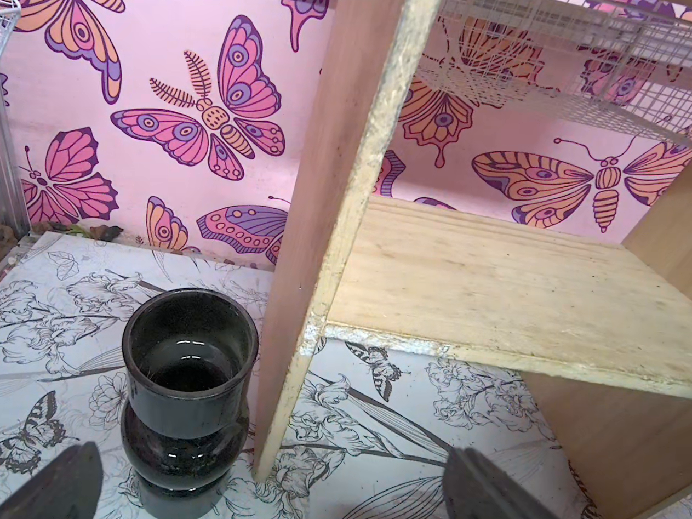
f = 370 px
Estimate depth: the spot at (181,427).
22.3 centimetres
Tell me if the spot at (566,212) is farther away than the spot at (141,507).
yes
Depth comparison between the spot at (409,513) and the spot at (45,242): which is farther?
the spot at (45,242)
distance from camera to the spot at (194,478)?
25.4 centimetres
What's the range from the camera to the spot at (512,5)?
46.1 centimetres
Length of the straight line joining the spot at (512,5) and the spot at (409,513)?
52.6 centimetres
